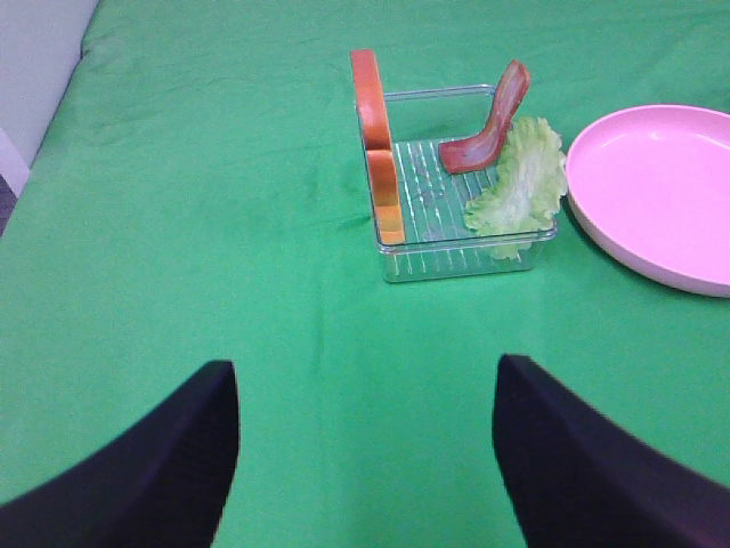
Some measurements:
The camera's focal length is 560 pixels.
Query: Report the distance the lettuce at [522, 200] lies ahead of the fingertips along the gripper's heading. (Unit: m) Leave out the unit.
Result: 0.332
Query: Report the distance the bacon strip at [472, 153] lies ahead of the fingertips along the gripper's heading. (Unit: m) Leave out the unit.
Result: 0.429
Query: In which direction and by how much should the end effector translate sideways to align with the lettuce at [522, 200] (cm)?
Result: right: 13.3
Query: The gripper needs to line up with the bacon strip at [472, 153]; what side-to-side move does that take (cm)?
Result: right: 11.0
